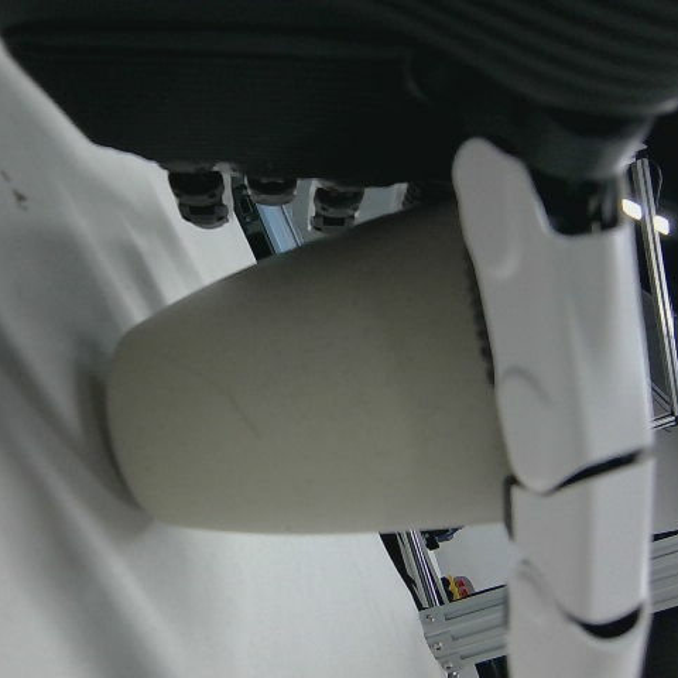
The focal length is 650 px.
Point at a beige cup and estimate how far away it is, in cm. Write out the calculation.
Pixel: (300, 410)
Edge pixels: (270, 259), (326, 533)
Apparent size = √((326 − 270)² + (533 − 259)²) = 280 px
Real size ≈ 5.3 cm
Distance = focal length × real size / apparent size = 650 × 5.3 / 280 = 12.3 cm
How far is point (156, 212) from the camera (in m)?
0.278
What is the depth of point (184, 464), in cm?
13.0
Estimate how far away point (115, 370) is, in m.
0.143
